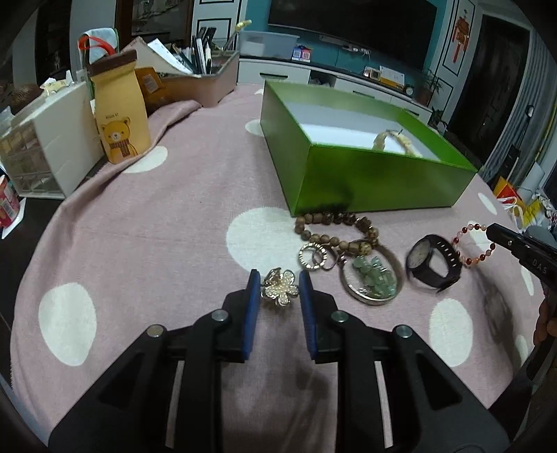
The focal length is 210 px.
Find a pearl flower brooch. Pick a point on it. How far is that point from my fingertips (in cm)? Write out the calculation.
Where the fingertips would meet: pixel (277, 276), depth: about 13.1 cm
Pearl flower brooch: pixel (280, 289), depth: about 11.5 cm
Ahead = object depth - fingertip depth = 11.5 - 13.1 = -1.6 cm
Right of the fingertips: about 0.2 cm
Down from the fingertips: about 0.3 cm
Straight-line distance = sqrt(ahead^2 + right^2 + down^2) = sqrt((-1.6)^2 + 0.2^2 + 0.3^2) = 1.6 cm
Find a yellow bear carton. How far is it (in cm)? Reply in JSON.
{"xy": [120, 118], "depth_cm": 17.5}
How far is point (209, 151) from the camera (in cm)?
24.4
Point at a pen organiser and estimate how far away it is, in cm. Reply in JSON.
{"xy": [205, 84], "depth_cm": 30.9}
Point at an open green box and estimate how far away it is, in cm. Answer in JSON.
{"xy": [383, 174], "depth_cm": 17.0}
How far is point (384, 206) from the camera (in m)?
0.208
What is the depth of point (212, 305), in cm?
12.8
